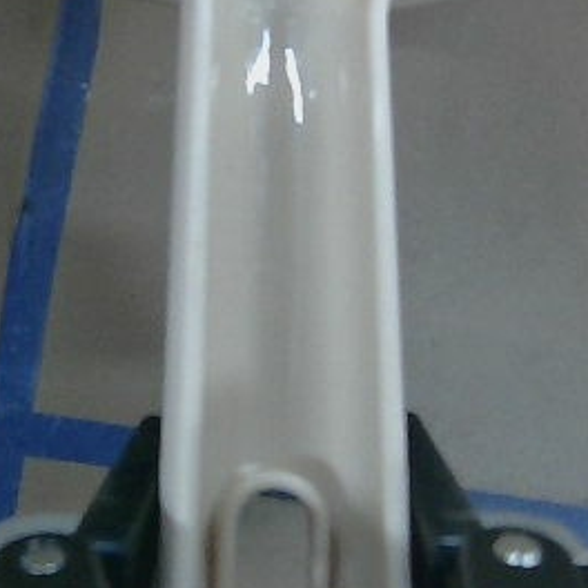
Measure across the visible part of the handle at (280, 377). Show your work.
True span ≈ 3.0 cm
Endpoints: (168, 382), (400, 372)
Span in the image = √((400 − 168)² + (382 − 372)²) = 232 px
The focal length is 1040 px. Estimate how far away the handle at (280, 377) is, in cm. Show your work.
Depth = focal length × true span ÷ span in the image = 1040 × 3.0 ÷ 232 = 13.4 cm
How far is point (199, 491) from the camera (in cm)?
13.0
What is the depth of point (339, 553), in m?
0.130
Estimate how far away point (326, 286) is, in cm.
14.5
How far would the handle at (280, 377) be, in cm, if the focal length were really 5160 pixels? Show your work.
Depth = focal length × true span ÷ span in the image = 5160 × 3.0 ÷ 232 = 66.7 cm
